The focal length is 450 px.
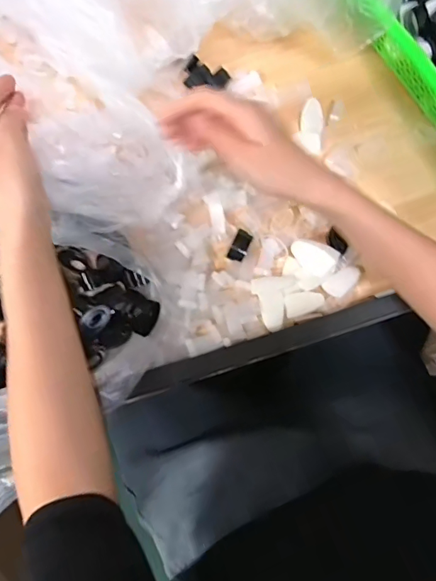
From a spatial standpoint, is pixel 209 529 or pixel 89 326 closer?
pixel 89 326

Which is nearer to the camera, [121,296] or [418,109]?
[121,296]

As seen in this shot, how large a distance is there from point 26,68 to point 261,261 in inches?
13.53

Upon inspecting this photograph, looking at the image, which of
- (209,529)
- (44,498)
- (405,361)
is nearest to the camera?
(44,498)

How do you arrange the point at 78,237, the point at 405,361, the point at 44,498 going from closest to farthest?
the point at 44,498
the point at 78,237
the point at 405,361

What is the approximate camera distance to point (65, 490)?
35.2cm

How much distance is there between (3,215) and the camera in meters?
0.355

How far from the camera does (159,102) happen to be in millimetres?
483

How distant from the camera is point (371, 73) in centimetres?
50.1

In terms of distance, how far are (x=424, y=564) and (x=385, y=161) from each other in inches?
15.09

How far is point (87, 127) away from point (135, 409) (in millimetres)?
323

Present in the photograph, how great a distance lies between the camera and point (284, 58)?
526mm

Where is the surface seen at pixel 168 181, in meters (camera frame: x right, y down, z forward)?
(-0.051, -0.114, 0.456)

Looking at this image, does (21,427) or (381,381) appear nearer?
(21,427)

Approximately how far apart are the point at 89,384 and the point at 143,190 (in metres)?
0.192

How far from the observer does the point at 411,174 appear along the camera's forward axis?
492mm

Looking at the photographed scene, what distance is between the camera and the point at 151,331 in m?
0.433

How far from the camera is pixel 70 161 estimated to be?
0.457 m

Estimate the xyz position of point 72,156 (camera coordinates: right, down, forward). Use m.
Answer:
(-0.151, -0.142, 0.462)

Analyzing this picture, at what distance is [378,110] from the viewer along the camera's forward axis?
500mm

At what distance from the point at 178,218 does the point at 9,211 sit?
6.52 inches

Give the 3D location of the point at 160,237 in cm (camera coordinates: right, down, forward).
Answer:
(-5.9, -5.8, 46.5)

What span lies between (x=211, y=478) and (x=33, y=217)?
32.4cm
